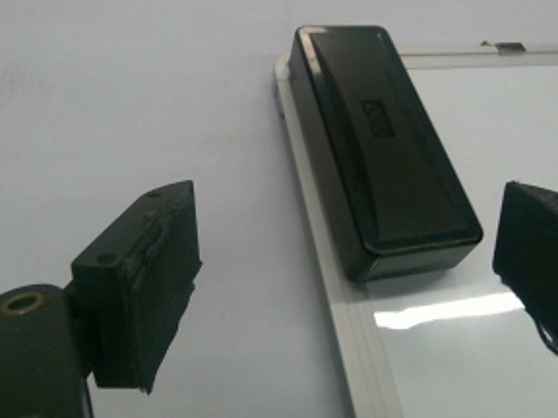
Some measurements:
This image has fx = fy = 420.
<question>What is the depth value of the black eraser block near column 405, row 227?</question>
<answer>approximately 15.5 cm</answer>
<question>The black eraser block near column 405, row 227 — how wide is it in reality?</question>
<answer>approximately 5.5 cm</answer>
